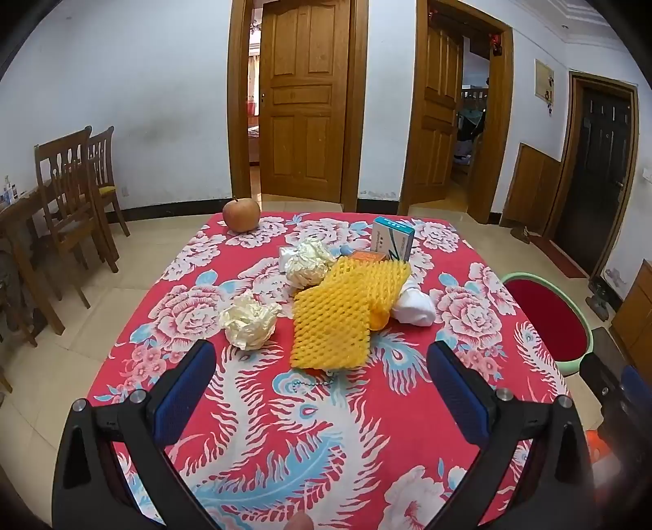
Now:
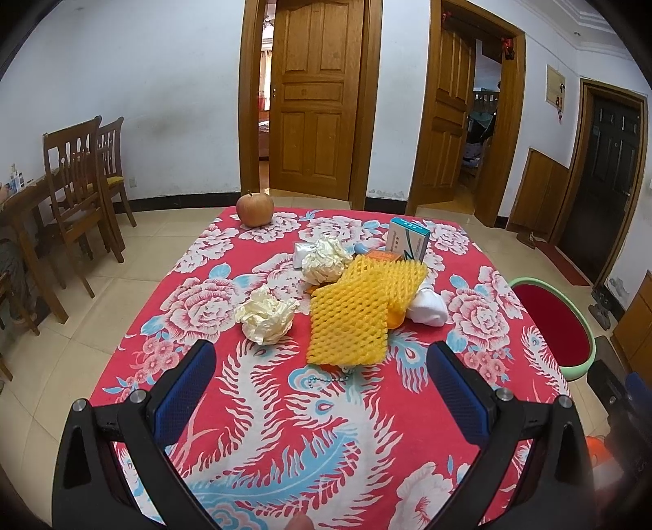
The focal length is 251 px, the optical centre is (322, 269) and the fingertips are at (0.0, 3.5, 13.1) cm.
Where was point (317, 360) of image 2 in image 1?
[300, 364]
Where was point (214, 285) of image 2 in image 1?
[201, 292]
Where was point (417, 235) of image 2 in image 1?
[401, 234]
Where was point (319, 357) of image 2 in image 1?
[302, 361]
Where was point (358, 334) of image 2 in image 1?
[339, 336]
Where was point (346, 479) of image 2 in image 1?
[332, 484]
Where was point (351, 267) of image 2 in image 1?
[334, 269]
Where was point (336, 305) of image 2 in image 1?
[318, 308]
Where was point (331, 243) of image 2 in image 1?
[313, 245]
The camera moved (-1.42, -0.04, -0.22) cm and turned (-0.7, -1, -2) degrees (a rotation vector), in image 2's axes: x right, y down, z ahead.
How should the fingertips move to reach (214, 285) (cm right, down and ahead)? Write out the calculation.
Same point in image 1: (201, 292)
Lens distortion: small
Without the rotation = (201, 292) rotated by (0.7, 1, 2) degrees = (206, 285)
Parallax in x = 206 - 214 = -8 px, too small to triangulate
Depth ~ 31.1 cm
Right of the camera ~ -14.3 cm
Down from the camera ~ 2.1 cm
Offset = (right, down, depth) - fingertips = (-14.3, 2.1, 31.1) - (0.0, 3.5, 13.1) = (-14.3, -1.4, 18.0) cm
Between the fingers? no
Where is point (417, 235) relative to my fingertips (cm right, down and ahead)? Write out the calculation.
Same point in image 1: (401, 234)
Lens distortion: too large to triangulate
Depth ~ 27.5 cm
Right of the camera ~ 11.0 cm
Down from the camera ~ -4.0 cm
Offset = (right, down, depth) - fingertips = (11.0, -4.0, 27.5) - (0.0, 3.5, 13.1) = (11.0, -7.5, 14.4) cm
Between the fingers? no
